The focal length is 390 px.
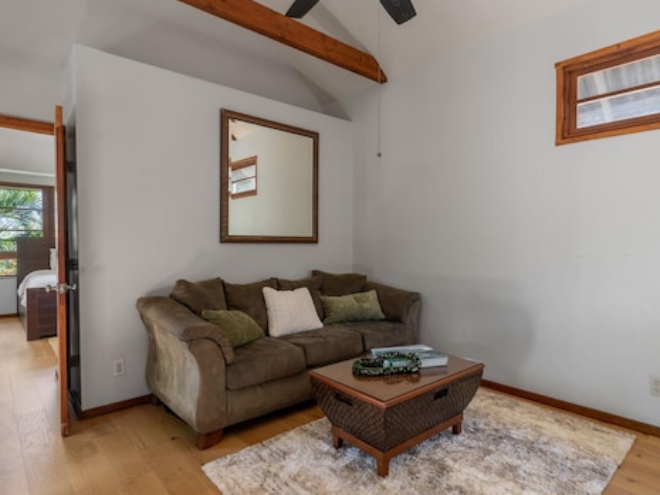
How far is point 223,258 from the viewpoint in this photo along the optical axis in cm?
347

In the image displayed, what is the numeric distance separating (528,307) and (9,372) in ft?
15.0

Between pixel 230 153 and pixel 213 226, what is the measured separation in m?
0.65

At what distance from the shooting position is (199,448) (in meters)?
2.27

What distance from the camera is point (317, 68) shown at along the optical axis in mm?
4414

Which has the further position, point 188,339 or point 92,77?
point 92,77

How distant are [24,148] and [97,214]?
15.2 ft

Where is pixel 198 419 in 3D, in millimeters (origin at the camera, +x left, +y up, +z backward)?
(752, -981, -2242)

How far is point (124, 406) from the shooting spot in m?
2.86

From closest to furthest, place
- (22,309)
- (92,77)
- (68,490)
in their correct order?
(68,490)
(92,77)
(22,309)

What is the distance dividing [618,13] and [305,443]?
338cm

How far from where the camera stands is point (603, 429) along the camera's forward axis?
8.06ft

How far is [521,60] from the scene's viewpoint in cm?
302

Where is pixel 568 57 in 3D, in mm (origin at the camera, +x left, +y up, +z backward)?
(-1699, 1353, -2770)

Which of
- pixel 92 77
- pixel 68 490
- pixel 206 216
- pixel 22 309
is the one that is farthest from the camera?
pixel 22 309

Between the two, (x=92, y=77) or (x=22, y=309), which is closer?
(x=92, y=77)

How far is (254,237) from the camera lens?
12.1 feet

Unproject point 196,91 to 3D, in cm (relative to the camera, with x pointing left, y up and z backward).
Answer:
(109, 128, -326)

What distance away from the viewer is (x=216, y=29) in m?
3.81

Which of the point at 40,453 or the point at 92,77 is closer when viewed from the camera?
the point at 40,453

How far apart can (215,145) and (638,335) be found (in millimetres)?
3417

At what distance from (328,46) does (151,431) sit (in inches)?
132

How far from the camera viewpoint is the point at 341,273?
14.5 ft
